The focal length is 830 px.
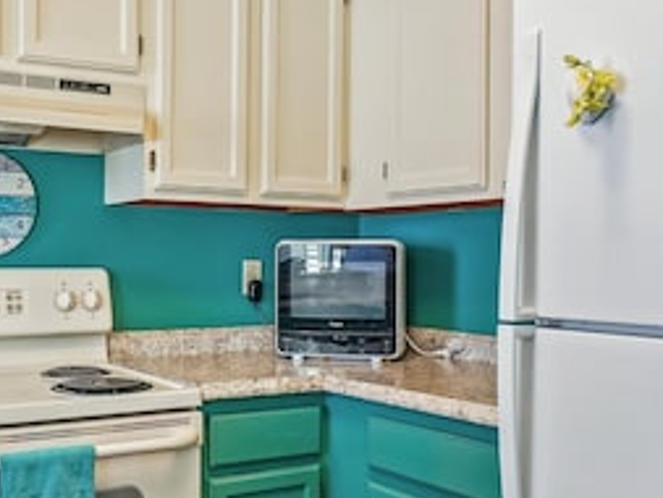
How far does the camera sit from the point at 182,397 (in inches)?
76.5

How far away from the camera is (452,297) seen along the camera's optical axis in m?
2.68

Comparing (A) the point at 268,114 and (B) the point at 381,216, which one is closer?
(A) the point at 268,114

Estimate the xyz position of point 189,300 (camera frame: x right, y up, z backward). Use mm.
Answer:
(-461, -164, -2642)

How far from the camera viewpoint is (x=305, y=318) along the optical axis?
97.8 inches

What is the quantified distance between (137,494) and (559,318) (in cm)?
102

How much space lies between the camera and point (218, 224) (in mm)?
2720

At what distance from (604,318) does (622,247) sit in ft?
0.37

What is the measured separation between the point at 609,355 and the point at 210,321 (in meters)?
1.56

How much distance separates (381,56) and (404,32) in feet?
0.39

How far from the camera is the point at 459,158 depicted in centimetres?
229

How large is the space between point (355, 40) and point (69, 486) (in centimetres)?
163

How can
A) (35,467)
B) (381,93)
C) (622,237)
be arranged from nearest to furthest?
(622,237)
(35,467)
(381,93)

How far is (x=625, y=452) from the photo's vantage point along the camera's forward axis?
4.43 ft

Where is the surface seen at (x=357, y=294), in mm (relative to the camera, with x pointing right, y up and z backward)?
(63, -131, -2444)

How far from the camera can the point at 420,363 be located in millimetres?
2523

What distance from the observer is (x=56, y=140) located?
231cm

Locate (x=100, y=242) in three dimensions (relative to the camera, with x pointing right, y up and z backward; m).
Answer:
(-0.70, 0.02, -2.46)

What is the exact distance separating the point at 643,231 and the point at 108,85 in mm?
1407

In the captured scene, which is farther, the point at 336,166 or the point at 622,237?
the point at 336,166

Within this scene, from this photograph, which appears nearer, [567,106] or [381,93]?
[567,106]

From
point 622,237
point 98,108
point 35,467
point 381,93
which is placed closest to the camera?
point 622,237

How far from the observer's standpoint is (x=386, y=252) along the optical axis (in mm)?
2432
